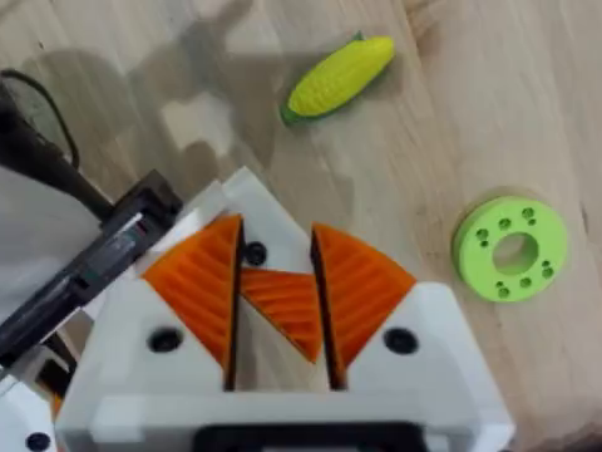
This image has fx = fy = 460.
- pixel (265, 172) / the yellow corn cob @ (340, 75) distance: 93 millimetres.
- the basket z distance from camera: Basket not found.
